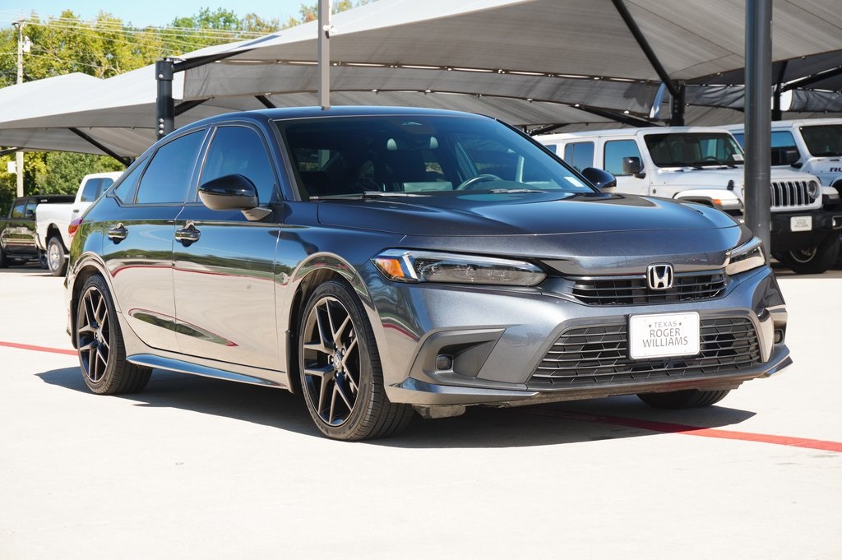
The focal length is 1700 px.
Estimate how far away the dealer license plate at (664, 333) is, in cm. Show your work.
Edge pixels: (628, 337), (700, 333)
Actual size: about 25.6 cm
Size in pixels = sqrt((700 - 628)^2 + (337 - 333)^2) = 72 px
Depth = focal length * actual size / size in pixels = 1700 * 25.6 / 72 = 604.4 cm
